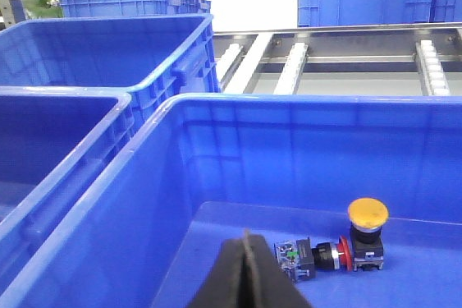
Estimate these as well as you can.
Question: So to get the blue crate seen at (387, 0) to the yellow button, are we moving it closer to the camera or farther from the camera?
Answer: Closer.

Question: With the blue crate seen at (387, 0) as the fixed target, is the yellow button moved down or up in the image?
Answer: Up.

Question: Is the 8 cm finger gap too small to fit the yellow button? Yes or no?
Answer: No.

